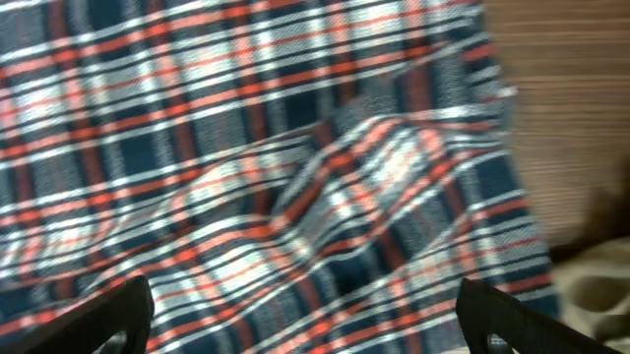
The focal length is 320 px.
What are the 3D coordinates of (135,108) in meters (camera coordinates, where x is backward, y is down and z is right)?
(-0.168, -0.036, -0.094)

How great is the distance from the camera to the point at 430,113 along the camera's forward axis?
0.559 ft

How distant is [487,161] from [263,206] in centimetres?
12.5

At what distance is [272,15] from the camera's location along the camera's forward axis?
16.4 cm

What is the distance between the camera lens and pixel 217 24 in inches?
6.48

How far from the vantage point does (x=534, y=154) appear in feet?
0.567

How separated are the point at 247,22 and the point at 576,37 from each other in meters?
0.174

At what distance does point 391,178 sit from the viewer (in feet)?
0.568

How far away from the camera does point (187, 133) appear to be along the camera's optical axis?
6.68 inches

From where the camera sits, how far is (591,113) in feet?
0.562

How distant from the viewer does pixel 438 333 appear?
0.596 ft

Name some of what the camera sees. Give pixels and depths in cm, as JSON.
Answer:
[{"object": "pale cloth", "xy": [591, 285], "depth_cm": 16.5}]

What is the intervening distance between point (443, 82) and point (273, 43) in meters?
0.092

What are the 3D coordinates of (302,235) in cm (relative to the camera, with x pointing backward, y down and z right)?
(-17.5, 3.3, -0.5)

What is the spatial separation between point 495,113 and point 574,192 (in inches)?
2.49
